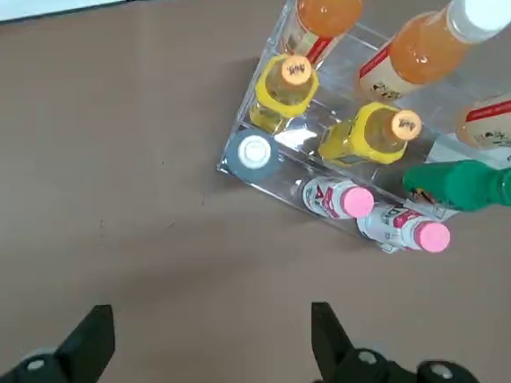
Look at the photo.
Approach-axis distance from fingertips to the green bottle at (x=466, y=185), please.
25.1 centimetres
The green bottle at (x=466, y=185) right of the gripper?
Yes
